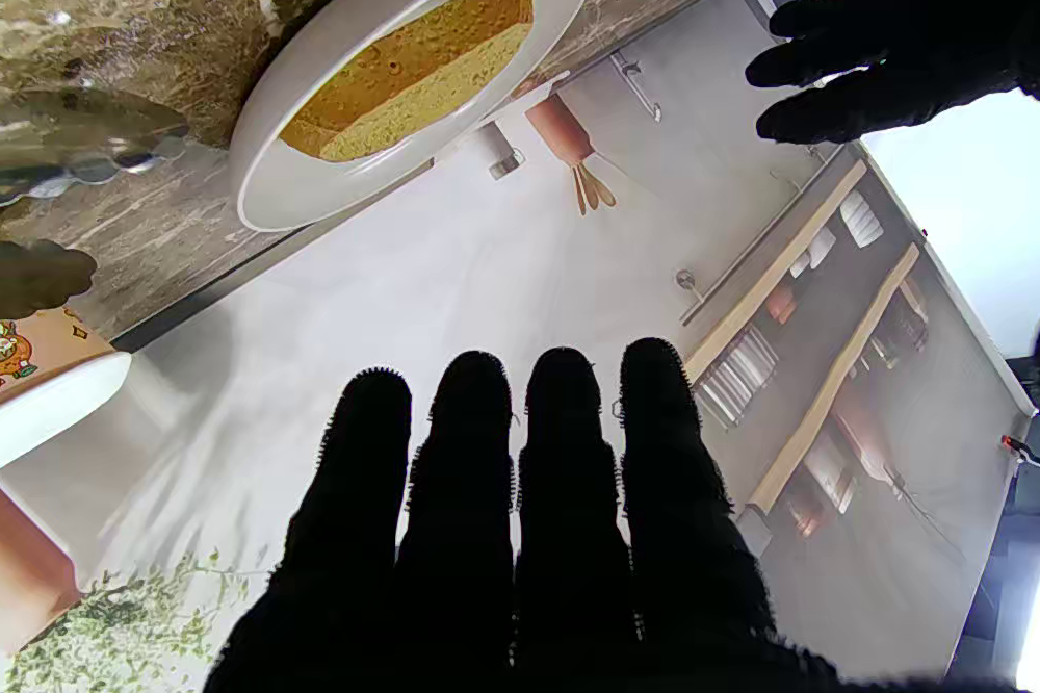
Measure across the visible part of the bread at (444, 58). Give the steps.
Physical span ≈ 16.7 cm
Endpoints: (291, 145), (532, 9)
Span in the image = √((532 − 291)² + (145 − 9)²) = 277 px
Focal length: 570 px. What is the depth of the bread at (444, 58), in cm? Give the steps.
Distance from the camera = focal length × physical span / span in the image = 570 × 16.7 / 277 = 34.4 cm
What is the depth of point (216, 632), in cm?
54.2
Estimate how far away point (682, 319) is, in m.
0.86
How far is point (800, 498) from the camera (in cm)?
86.8
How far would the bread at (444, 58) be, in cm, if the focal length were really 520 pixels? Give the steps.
Distance from the camera = focal length × physical span / span in the image = 520 × 16.7 / 277 = 31.4 cm
